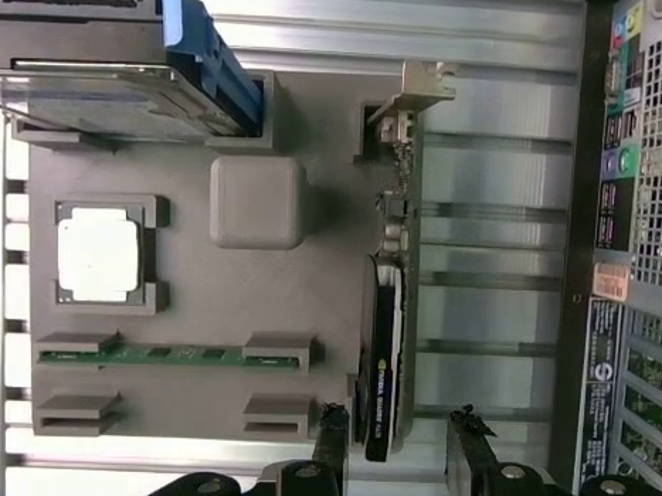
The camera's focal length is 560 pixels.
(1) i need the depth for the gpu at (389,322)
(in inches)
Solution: The gpu at (389,322) appears at a camera distance of 9.5 in.
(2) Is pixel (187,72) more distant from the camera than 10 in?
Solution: No.
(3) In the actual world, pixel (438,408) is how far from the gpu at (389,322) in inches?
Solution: Pixel (438,408) and the gpu at (389,322) sit about 4.5 in from each other.
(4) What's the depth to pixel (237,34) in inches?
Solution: In this image, the depth of pixel (237,34) is roughly 12.6 in.
